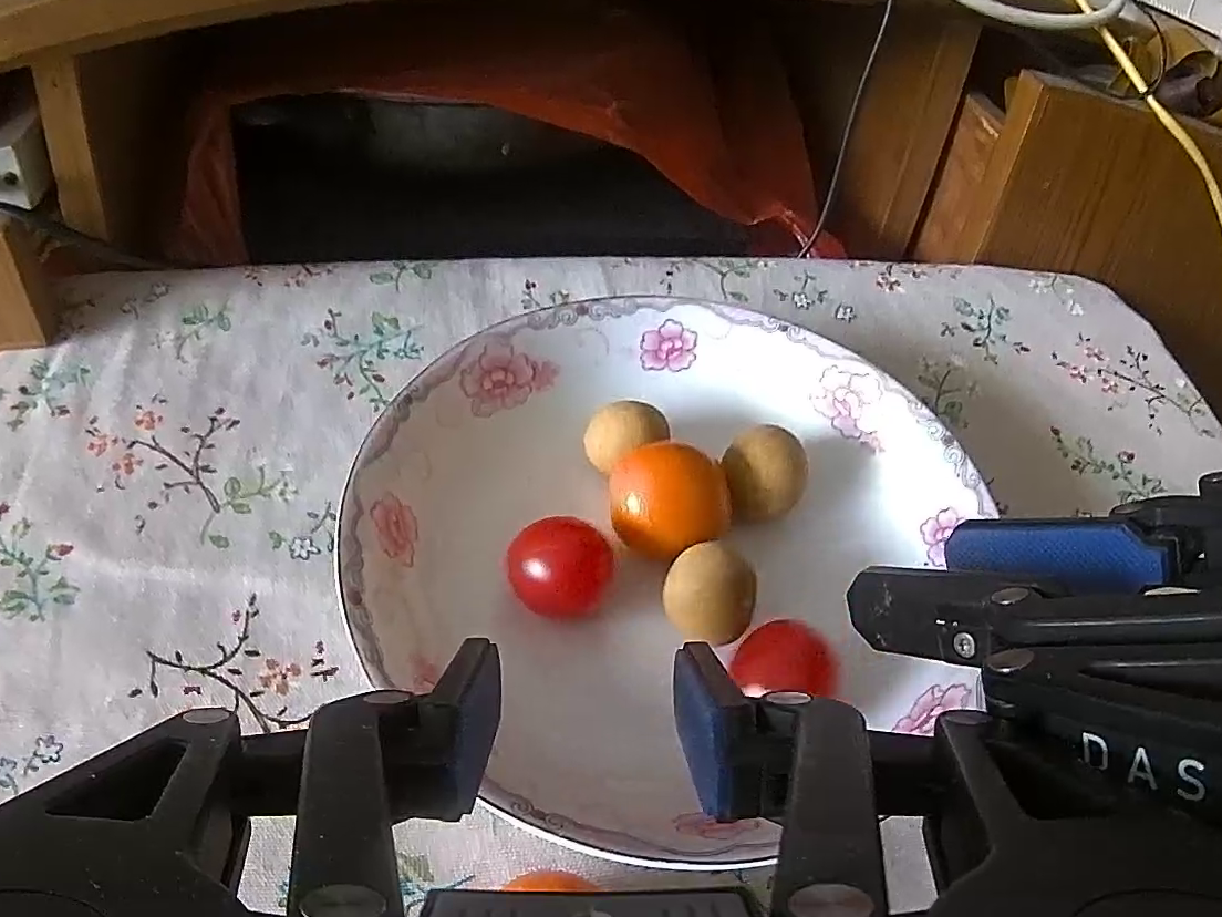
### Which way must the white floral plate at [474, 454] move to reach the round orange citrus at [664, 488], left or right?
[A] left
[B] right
B

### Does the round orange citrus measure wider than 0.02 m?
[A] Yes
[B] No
A

